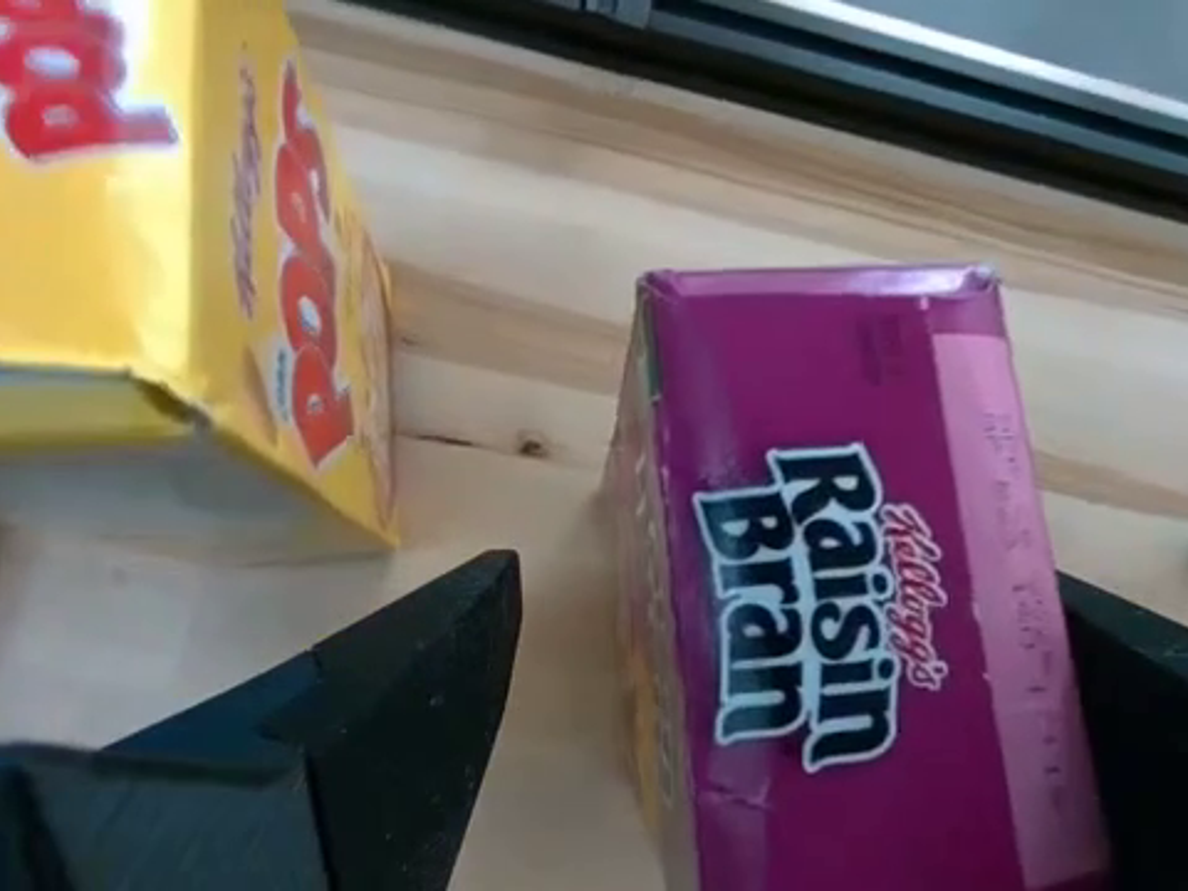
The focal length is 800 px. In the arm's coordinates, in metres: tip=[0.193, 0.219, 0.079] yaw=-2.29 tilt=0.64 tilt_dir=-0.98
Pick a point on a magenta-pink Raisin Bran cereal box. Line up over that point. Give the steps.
Magenta-pink Raisin Bran cereal box: at (855, 570)
Going straight down, the gripper lands at: (762, 592)
Offset right in the picture ≈ -0.001 m
Offset up in the picture ≈ -0.001 m
Picture right, in the arm's axes = (cos(yaw), sin(yaw)) = (cos(-2.29), sin(-2.29)) = (-0.659, -0.752)
Picture up, in the arm's axes = (-sin(yaw), cos(yaw)) = (0.752, -0.659)
Move = offset right × picture right + offset up × picture up = -0.001 × (-0.659, -0.752) + (-0.001) × (0.752, -0.659) = (0.000, 0.001) m
Goal = tip + move = (0.193, 0.219) + (0.000, 0.001) = (0.193, 0.220) m
Length of the move = √(0.000² + 0.001²) = 0.001 m
Already lined up (within 0.02 m)? 0.001 < 0.02, so yes
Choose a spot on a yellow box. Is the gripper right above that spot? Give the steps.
Yellow box: at (139, 223)
Going straight down, the gripper lands at: (762, 592)
Offset right in the picture ≈ -0.070 m
Offset up in the picture ≈ 0.031 m
Picture right, in the arm's axes = (cos(yaw), sin(yaw)) = (cos(-2.29), sin(-2.29)) = (-0.659, -0.752)
Picture up, in the arm's axes = (-sin(yaw), cos(yaw)) = (0.752, -0.659)
Move = offset right × picture right + offset up × picture up = -0.070 × (-0.659, -0.752) + 0.031 × (0.752, -0.659) = (0.069, 0.032) m
Goal = tip + move = (0.193, 0.219) + (0.069, 0.032) = (0.262, 0.251) m
Length of the move = √(0.069² + 0.032²) = 0.076 m
Lined up (within 0.02 m)? 0.076 ≥ 0.02, so no
